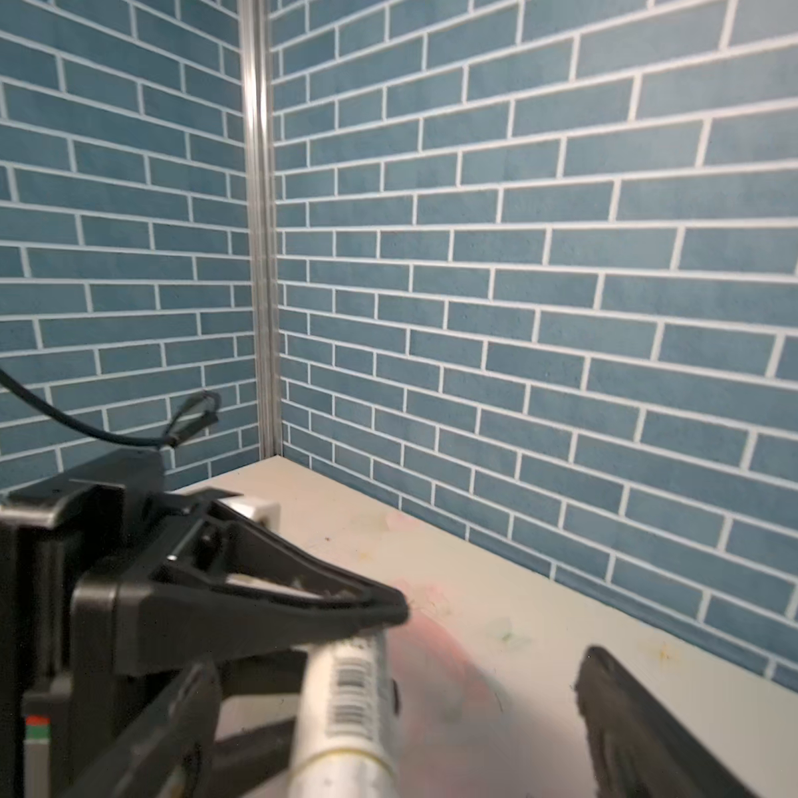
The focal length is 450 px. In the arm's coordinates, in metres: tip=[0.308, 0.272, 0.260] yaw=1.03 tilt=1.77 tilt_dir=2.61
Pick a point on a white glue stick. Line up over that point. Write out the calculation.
White glue stick: at (344, 733)
Where the gripper would land: (383, 755)
Offset right in the picture ≈ -0.009 m
Offset up in the picture ≈ 0.003 m
Picture right, in the arm's axes = (cos(yaw), sin(yaw)) = (cos(1.03), sin(1.03)) = (0.515, 0.857)
Picture up, in the arm's axes = (-sin(yaw), cos(yaw)) = (-0.857, 0.515)
Move = offset right × picture right + offset up × picture up = -0.009 × (0.515, 0.857) + 0.003 × (-0.857, 0.515) = (-0.007, -0.006) m
Target = tip + move = (0.308, 0.272) + (-0.007, -0.006) = (0.301, 0.266) m
Length of the move = √((-0.007)² + (-0.006)²) = 0.009 m
Already lined up (within 0.02 m)? 0.009 < 0.02, so yes
